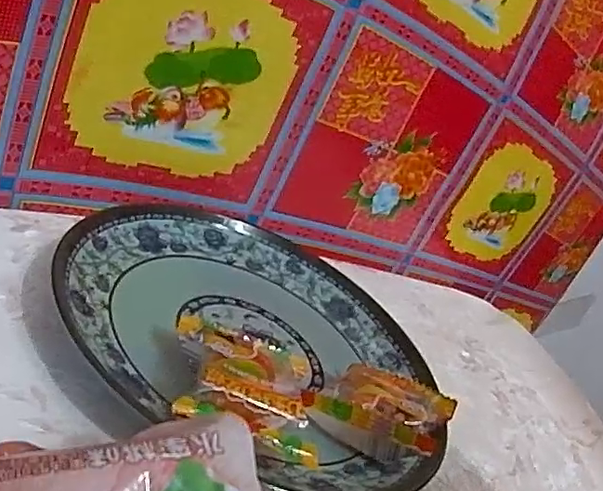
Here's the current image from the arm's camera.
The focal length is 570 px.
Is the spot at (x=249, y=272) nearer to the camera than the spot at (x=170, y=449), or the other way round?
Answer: spot at (x=170, y=449)
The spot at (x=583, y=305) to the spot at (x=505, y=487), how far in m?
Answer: 0.491
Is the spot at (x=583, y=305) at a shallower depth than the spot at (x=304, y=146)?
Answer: no
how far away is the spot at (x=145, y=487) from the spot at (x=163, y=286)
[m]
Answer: 0.148
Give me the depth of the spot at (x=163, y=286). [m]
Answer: 0.237
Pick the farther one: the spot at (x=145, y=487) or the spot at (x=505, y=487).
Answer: spot at (x=505, y=487)
